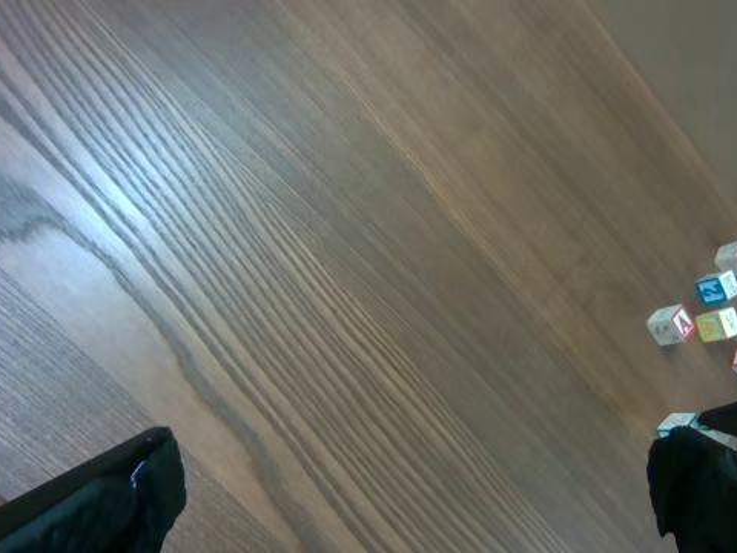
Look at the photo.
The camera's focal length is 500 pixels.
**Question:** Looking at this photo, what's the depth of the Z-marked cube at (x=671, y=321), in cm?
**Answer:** 50.2 cm

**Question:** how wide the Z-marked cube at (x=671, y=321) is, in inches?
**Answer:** 1.7 in

